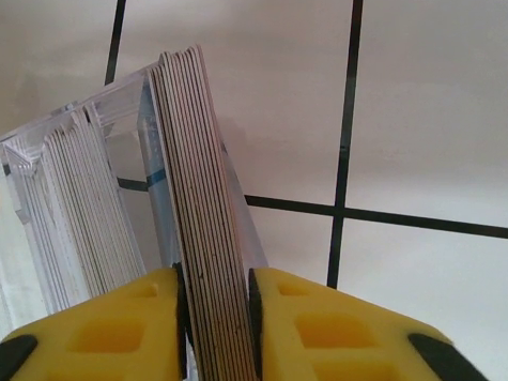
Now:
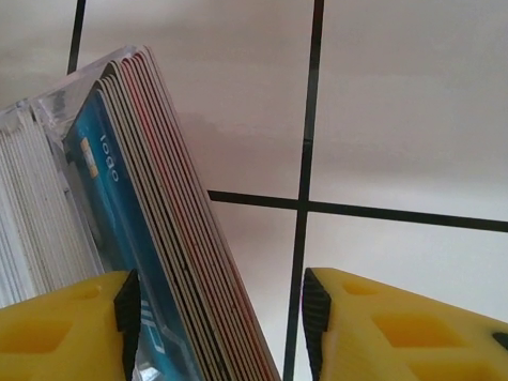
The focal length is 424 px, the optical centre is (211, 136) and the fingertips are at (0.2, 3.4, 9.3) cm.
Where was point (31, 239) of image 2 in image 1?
[84, 237]
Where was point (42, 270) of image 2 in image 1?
[94, 268]
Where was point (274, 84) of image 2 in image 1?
[312, 90]
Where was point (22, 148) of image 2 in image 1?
[77, 148]
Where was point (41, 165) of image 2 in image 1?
[94, 165]
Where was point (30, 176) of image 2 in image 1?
[84, 175]
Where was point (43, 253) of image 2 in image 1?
[95, 251]
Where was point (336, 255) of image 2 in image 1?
[371, 262]
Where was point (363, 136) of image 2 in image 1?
[398, 143]
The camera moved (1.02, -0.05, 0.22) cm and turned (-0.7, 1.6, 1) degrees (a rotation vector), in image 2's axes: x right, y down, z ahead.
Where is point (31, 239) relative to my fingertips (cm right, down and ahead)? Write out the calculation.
Match in image 1: (84, 237)
Lens distortion: small
Without the rotation = (84, 237) rotated by (0.7, -1.6, -1) degrees = (73, 235)
Disparity in x = 73 − 31 = 42 px
Pixels from centre = 73 − 211 = -138 px
Depth = (focal length × move right − pixels from centre × move ahead) / disparity = (424 × 1.02 − (-138) × 0.22) / 42 = (432.48 − (-30.36)) / 42 = 462.84 / 42 = 11.0 cm
Right of the camera = (x − centre x) × depth / focal length = (31 − 211) × 11.0 / 424 = -4.7 cm
Down from the camera = (y − centre y) × depth / focal length = (239 − 136) × 11.0 / 424 = 2.7 cm
Offset = (right, down, depth) − fingertips = (-4.7, 2.7, 11.0) − (0.2, 3.4, 9.3) = (-4.9, -0.7, 1.7) cm
If I closed now, would that point be between the fingertips? no
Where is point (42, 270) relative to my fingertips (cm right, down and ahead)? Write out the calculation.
Match in image 1: (94, 268)
Lens distortion: small
Without the rotation = (94, 268) rotated by (0.7, -1.6, -1) degrees = (84, 266)
Disparity in x = 84 − 42 = 42 px
Pixels from centre = 84 − 211 = -127 px
Depth = (focal length × move right − pixels from centre × move ahead) / disparity = (424 × 1.02 − (-127) × 0.22) / 42 = (432.48 − (-27.94)) / 42 = 460.42 / 42 = 11.0 cm
Right of the camera = (x − centre x) × depth / focal length = (42 − 211) × 11.0 / 424 = -4.4 cm
Down from the camera = (y − centre y) × depth / focal length = (270 − 136) × 11.0 / 424 = 3.5 cm
Offset = (right, down, depth) − fingertips = (-4.4, 3.5, 11.0) − (0.2, 3.4, 9.3) = (-4.6, 0.1, 1.7) cm
If I closed now, would that point be between the fingertips? maybe
